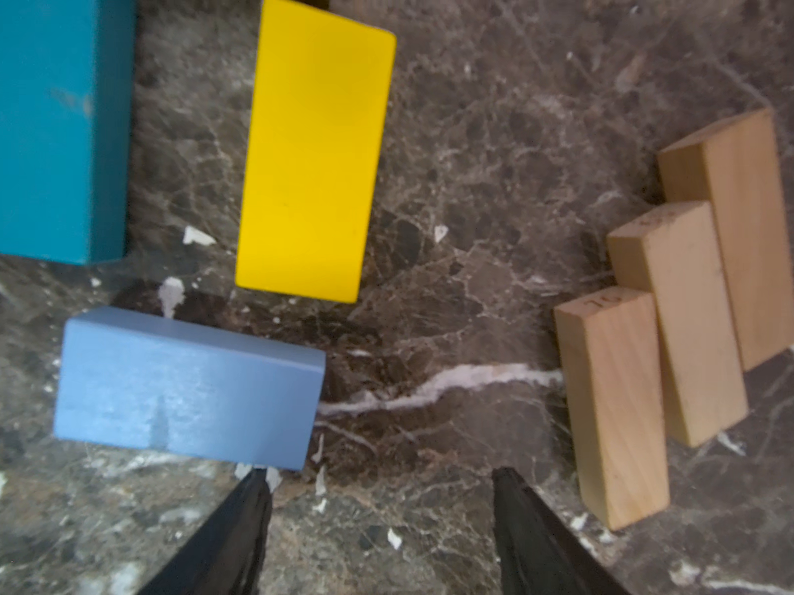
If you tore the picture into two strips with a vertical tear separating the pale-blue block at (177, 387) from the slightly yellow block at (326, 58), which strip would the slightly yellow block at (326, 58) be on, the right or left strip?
right
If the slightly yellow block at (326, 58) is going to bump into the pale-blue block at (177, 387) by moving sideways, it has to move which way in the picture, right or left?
left
